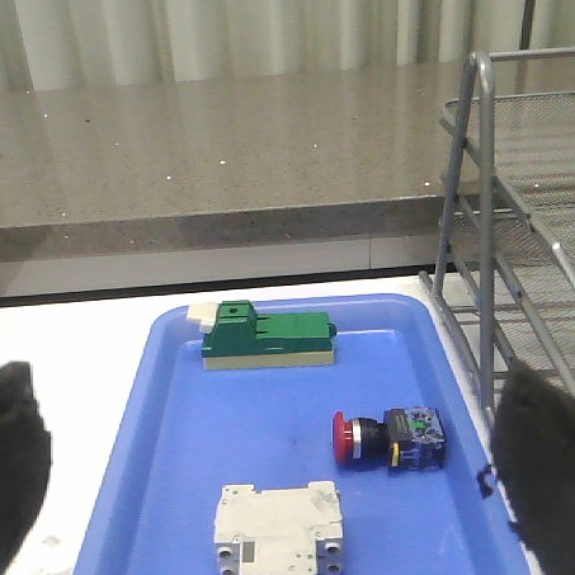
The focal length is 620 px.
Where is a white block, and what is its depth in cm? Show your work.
Location: (276, 531)
Endpoints: (215, 541), (343, 541)
Size in pixels = 343 - 215 = 128 px
Actual size ≈ 7.4 cm
Depth = focal length · actual size / size in pixels = 620 · 7.4 / 128 = 35.8 cm
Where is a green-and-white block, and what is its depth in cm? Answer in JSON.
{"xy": [267, 340], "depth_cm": 54.5}
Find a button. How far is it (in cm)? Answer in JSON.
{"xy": [391, 438], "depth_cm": 43.3}
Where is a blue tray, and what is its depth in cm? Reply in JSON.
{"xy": [178, 503], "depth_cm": 43.3}
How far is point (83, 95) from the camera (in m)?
1.139
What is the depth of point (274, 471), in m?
0.453
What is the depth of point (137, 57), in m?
1.186
